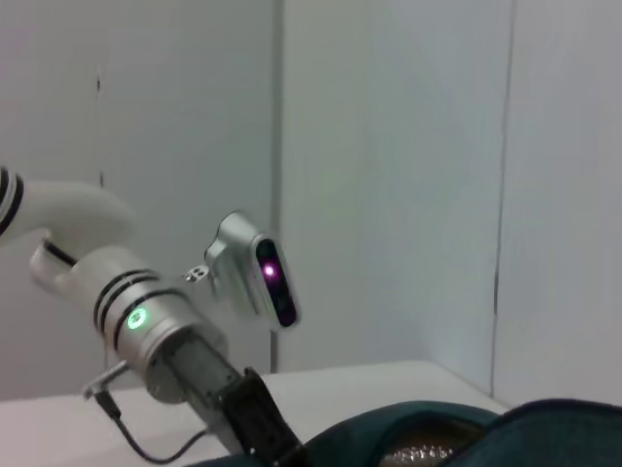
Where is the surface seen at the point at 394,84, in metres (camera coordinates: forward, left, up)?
(0.988, -0.122, 0.217)

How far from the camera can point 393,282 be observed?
3.312ft

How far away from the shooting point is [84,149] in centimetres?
145.1

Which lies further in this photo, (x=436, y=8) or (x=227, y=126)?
(x=227, y=126)

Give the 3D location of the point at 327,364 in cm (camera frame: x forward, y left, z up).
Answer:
(127.5, -3.1, -24.5)

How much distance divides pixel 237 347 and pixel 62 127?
0.617 metres

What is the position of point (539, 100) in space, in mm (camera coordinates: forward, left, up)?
(697, -236, 137)

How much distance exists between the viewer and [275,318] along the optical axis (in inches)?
17.95

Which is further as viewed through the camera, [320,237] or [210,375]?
[320,237]

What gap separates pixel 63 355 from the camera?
150.9 centimetres

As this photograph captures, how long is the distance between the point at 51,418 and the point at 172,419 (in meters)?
0.125

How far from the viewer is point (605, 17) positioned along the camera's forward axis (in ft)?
2.011

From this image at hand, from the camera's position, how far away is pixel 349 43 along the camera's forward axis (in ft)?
3.722

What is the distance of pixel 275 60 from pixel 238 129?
17.3 cm

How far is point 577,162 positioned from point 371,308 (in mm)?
500

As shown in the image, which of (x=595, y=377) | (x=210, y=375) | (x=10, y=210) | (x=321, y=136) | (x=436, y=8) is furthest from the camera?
(x=321, y=136)

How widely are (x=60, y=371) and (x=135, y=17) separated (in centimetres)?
77.4

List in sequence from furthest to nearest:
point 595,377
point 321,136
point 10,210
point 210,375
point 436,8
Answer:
point 321,136 → point 436,8 → point 595,377 → point 10,210 → point 210,375

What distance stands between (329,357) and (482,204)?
1.860 feet

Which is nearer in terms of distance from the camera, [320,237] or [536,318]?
[536,318]

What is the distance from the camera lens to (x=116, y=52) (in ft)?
4.704

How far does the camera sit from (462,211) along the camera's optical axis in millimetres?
833

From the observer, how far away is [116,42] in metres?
1.431
